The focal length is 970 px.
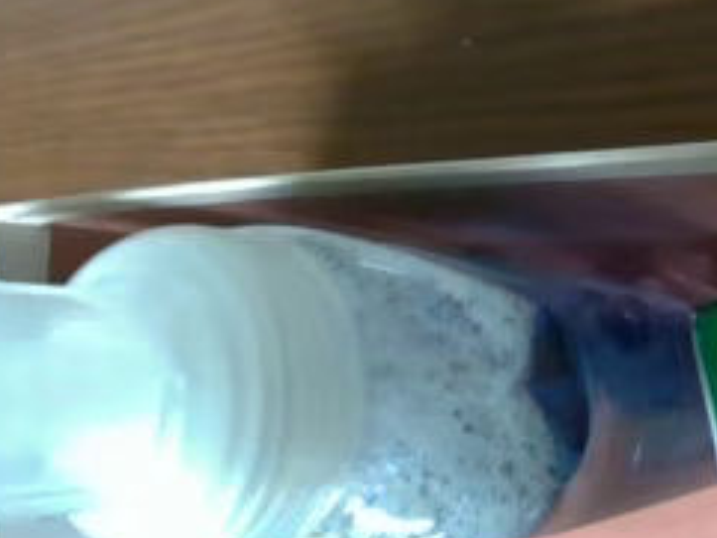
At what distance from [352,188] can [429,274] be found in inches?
1.09

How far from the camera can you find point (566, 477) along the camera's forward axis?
131 millimetres

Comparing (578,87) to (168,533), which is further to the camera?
(578,87)

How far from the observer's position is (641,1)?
21.5 centimetres

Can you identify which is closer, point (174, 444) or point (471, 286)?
point (174, 444)

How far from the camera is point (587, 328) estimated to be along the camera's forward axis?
143 mm

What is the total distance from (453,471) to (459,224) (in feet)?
0.18

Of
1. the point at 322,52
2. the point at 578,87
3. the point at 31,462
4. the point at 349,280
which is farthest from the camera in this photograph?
the point at 322,52

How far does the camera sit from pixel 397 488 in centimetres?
11.6

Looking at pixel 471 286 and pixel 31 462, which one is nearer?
pixel 31 462

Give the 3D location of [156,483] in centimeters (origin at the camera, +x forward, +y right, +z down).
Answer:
(10.4, -2.1, 2.3)

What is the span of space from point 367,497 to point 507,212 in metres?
0.06

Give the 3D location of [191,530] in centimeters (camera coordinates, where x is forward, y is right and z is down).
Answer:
(10.7, -1.8, 2.9)

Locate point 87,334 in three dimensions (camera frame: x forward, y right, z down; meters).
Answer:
(0.104, -0.028, 0.007)

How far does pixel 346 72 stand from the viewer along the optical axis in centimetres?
27.1

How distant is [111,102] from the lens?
0.34 m

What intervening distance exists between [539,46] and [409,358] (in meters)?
0.14

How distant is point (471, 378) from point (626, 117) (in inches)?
4.54

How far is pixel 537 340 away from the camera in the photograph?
0.431 feet

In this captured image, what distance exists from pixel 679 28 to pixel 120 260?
145 millimetres

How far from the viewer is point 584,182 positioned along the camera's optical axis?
125 millimetres

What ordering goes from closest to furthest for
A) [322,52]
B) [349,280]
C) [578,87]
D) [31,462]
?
[31,462] → [349,280] → [578,87] → [322,52]

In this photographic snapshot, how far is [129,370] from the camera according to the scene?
4.09 inches
